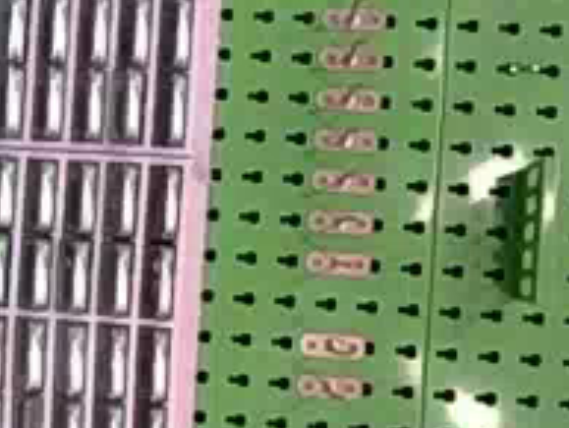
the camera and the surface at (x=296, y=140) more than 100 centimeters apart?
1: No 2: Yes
1
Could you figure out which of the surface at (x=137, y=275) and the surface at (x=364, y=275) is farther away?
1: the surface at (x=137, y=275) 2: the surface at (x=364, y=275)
2
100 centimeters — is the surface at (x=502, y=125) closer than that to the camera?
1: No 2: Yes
2
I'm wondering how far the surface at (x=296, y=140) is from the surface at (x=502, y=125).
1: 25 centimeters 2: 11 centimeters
1
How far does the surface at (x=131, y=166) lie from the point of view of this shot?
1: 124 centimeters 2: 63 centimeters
2
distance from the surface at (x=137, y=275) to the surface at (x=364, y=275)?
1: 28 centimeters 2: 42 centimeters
1
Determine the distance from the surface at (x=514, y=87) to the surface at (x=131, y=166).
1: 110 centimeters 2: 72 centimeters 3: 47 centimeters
3
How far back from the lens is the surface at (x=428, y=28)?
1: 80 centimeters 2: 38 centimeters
1
